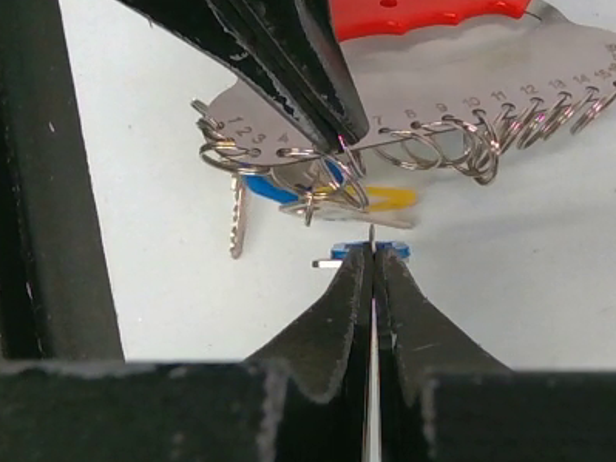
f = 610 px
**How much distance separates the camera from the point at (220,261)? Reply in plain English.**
In camera coordinates, the point at (220,261) has a depth of 9.4 in.

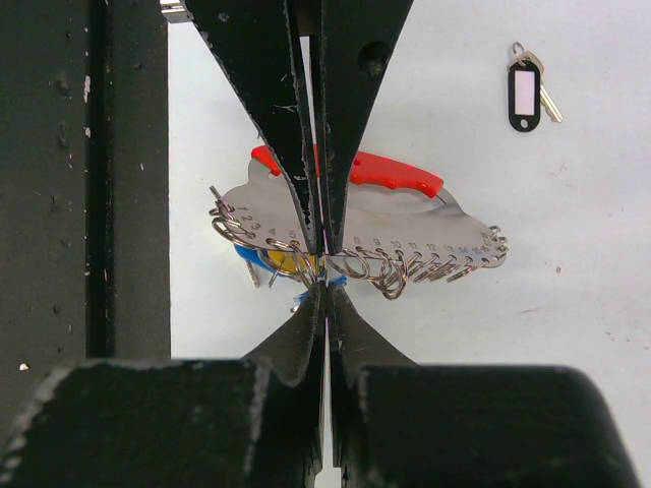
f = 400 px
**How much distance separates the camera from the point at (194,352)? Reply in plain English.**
In camera coordinates, the point at (194,352) has a depth of 8.9 in.

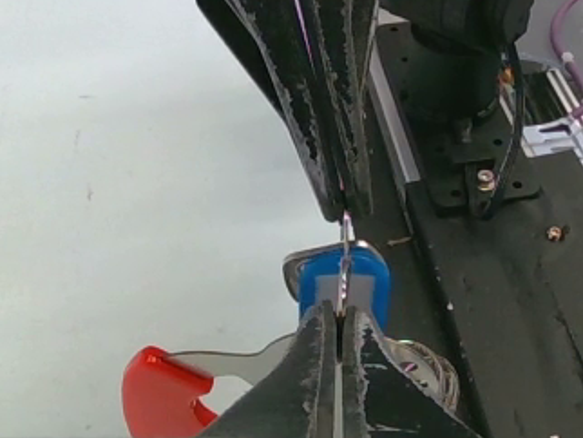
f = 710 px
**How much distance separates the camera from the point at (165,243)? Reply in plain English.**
In camera coordinates, the point at (165,243) has a depth of 17.3 in.

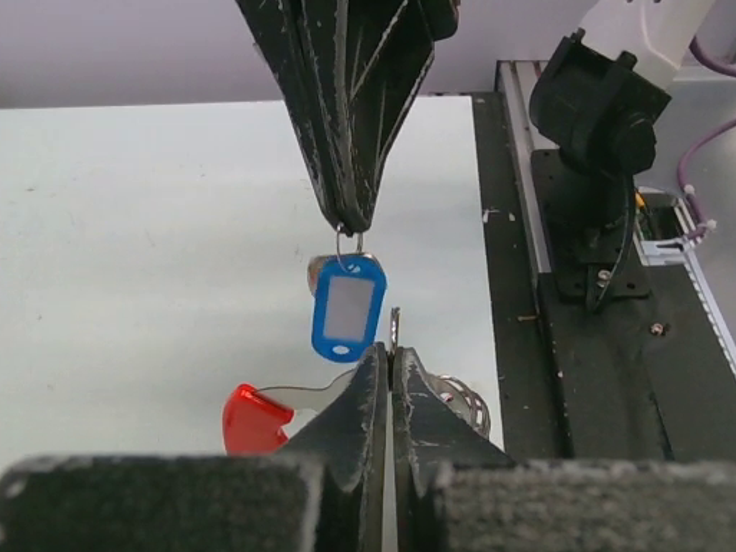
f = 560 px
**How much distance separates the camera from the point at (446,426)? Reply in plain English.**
In camera coordinates, the point at (446,426) has a depth of 3.6 in.

